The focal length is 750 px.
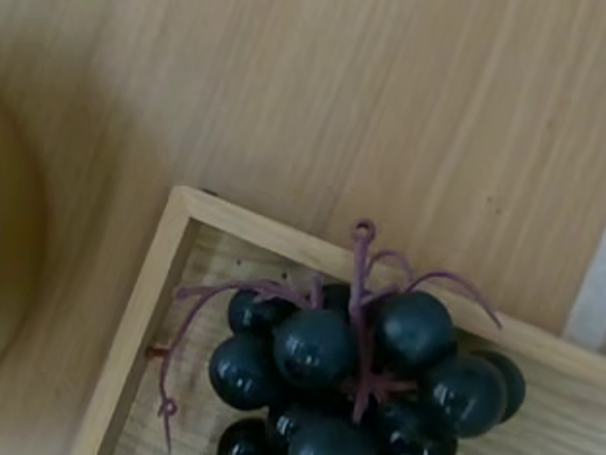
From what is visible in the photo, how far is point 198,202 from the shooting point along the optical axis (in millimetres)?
226

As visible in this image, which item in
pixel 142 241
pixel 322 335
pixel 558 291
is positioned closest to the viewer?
pixel 322 335

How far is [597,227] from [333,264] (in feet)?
0.27

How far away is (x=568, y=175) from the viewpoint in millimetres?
233

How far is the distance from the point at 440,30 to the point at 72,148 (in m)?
0.13

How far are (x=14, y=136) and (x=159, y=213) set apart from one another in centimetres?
5.2

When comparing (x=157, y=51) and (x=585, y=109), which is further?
(x=157, y=51)

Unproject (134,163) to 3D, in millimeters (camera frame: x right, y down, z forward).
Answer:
(-57, -21, 255)

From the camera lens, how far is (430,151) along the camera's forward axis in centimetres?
24.0

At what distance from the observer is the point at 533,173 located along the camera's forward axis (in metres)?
0.23

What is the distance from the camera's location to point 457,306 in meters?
0.21

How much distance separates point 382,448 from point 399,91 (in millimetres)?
113

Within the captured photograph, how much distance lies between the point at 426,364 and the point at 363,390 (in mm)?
20

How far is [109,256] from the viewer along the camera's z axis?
0.836 ft

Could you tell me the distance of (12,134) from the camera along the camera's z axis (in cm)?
24.6

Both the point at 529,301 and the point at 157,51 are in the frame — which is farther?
the point at 157,51

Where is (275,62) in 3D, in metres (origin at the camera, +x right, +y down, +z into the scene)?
(-0.009, -0.053, 0.250)

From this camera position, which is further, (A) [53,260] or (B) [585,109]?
(A) [53,260]

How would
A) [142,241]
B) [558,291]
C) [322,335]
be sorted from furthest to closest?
1. [142,241]
2. [558,291]
3. [322,335]

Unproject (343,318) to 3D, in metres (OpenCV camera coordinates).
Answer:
(0.011, 0.024, 0.198)

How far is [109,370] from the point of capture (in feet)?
0.75

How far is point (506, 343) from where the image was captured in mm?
209

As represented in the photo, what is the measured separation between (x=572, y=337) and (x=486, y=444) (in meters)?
0.04
